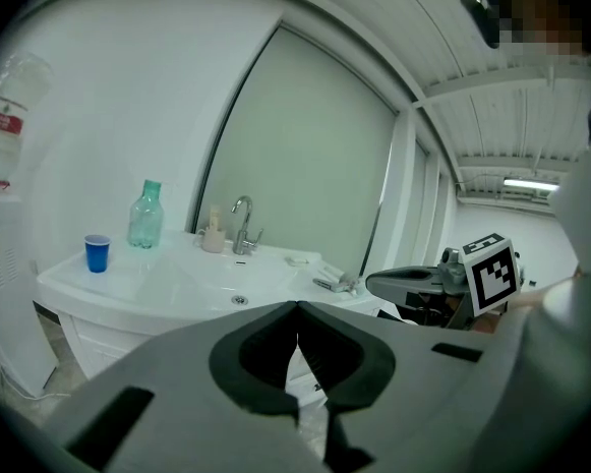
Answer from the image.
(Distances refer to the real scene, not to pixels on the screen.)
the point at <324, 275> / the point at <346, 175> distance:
0.817 meters
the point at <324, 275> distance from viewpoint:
0.694 meters
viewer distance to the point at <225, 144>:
0.687 meters
